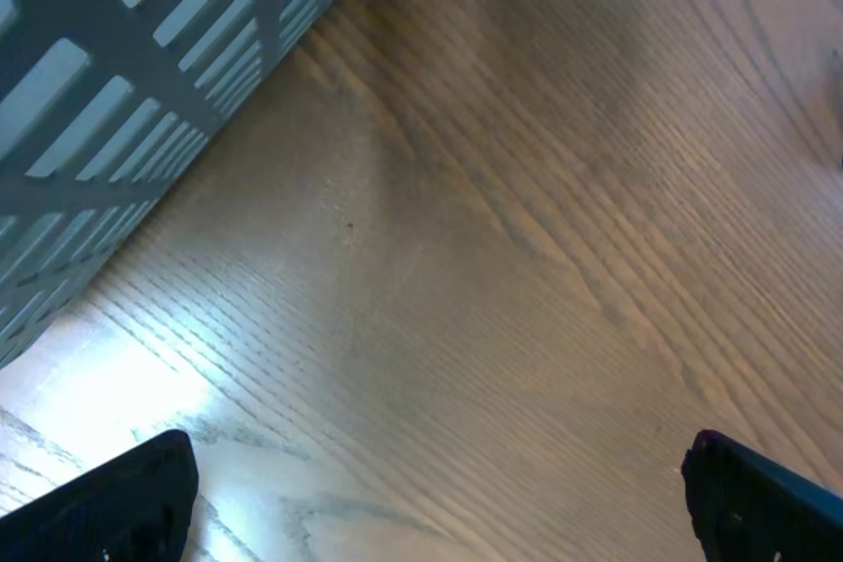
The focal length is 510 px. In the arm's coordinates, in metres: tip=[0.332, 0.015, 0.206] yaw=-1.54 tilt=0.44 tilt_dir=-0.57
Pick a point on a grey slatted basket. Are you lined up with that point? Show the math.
Grey slatted basket: pixel (74, 108)
Going straight down, the gripper lands at: (342, 303)
Error right in the image ≈ -0.071 m
Error up in the image ≈ 0.069 m
Image right, in the arm's axes = (cos(yaw), sin(yaw)) = (cos(-1.54), sin(-1.54)) = (0.031, -1.000)
Image up, in the arm's axes = (-sin(yaw), cos(yaw)) = (1.000, 0.031)
Move = error right × image right + error up × image up = -0.071 × (0.031, -1.000) + 0.069 × (1.000, 0.031) = (0.067, 0.073) m
Target = tip + move = (0.332, 0.015) + (0.067, 0.073) = (0.399, 0.088) m
Length of the move = √(0.067² + 0.073²) = 0.099 m
Lined up (within 0.02 m)? 0.099 ≥ 0.02, so no
